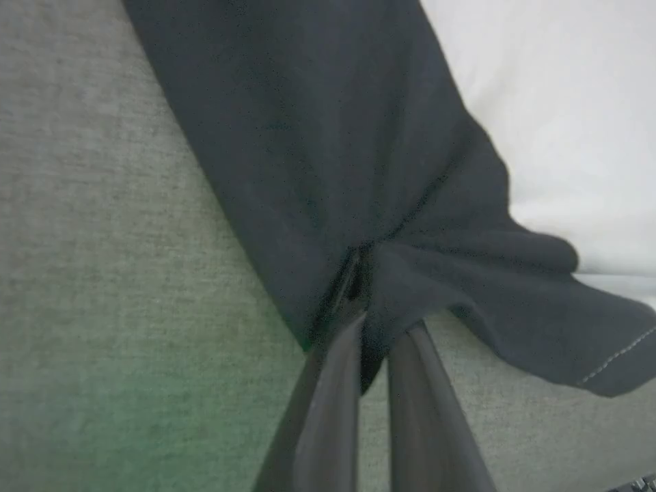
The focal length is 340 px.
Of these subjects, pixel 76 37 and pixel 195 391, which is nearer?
pixel 76 37

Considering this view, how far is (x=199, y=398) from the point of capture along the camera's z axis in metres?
0.105

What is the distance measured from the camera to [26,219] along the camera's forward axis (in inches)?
3.42

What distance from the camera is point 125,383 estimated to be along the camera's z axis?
0.325 ft

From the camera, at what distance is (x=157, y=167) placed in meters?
0.093

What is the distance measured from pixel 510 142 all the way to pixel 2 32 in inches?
5.96

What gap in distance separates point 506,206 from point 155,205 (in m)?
0.116

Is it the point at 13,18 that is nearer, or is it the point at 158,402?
the point at 13,18

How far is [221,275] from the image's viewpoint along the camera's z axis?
0.102 m

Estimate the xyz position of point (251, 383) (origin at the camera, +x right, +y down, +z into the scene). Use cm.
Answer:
(-2.4, 4.3, 10.9)

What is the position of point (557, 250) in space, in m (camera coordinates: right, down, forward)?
(0.093, 0.002, 0.127)

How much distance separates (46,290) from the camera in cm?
9.1

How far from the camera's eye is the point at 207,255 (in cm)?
10.0

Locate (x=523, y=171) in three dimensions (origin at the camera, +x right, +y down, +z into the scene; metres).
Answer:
(0.076, -0.029, 0.122)

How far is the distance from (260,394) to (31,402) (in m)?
0.060

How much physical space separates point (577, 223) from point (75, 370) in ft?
0.599

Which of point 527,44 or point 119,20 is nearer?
point 119,20

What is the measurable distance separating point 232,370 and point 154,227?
1.90 inches

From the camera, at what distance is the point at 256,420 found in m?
0.112

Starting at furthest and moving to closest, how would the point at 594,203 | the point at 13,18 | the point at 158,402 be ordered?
the point at 594,203 → the point at 158,402 → the point at 13,18

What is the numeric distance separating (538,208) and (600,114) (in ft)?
0.182

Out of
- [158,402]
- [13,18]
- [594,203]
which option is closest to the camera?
[13,18]

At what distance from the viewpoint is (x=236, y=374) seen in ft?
0.352
